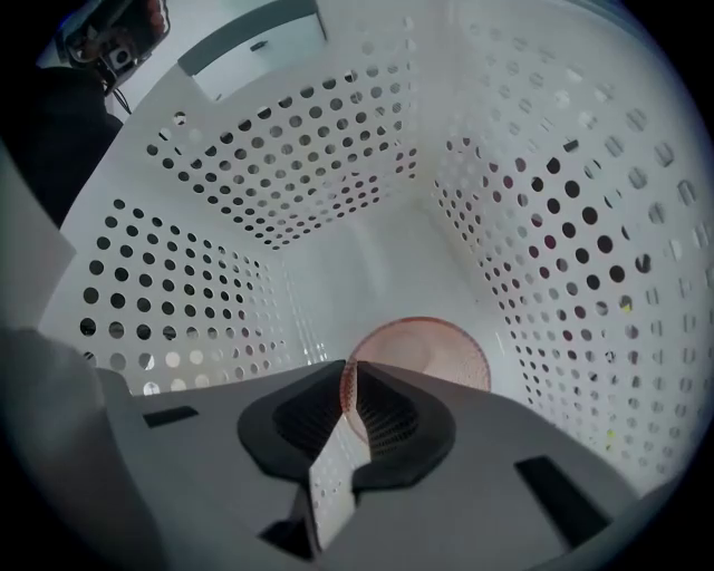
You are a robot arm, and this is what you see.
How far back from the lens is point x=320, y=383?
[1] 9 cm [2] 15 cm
[1]
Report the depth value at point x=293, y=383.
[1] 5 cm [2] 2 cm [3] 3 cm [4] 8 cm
[4]
